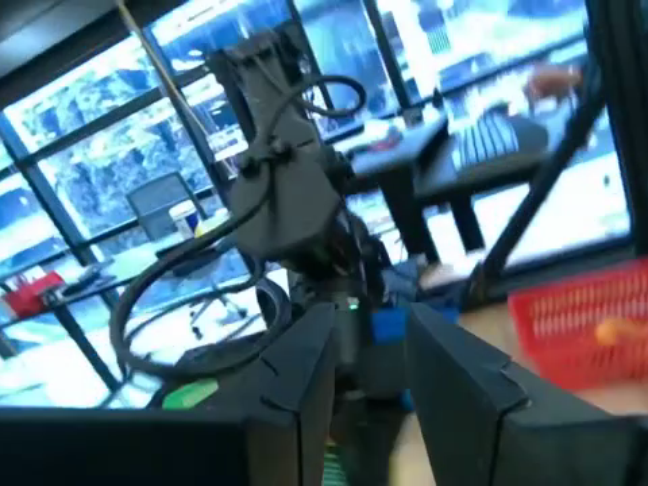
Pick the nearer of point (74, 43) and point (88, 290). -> point (88, 290)
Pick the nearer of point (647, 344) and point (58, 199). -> point (647, 344)
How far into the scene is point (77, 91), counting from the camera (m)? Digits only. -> 3.34
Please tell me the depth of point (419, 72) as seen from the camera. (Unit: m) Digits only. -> 3.02
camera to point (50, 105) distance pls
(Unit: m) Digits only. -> 3.41
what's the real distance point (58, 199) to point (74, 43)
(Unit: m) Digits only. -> 1.31
